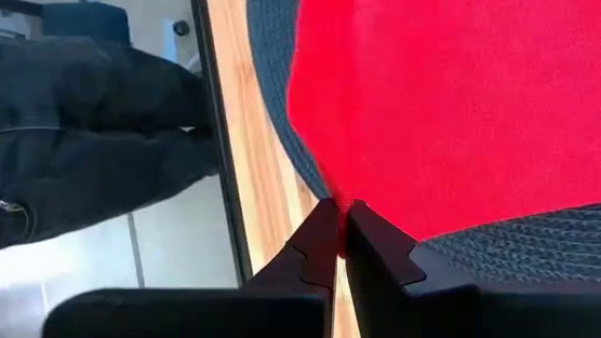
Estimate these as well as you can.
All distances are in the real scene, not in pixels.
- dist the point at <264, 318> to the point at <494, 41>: 17.7 cm
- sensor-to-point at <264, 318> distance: 3.5 cm
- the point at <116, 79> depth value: 68.0 cm
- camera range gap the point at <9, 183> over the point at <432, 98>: 35.8 cm
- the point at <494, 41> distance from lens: 16.3 cm
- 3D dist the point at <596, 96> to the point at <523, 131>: 3.0 cm
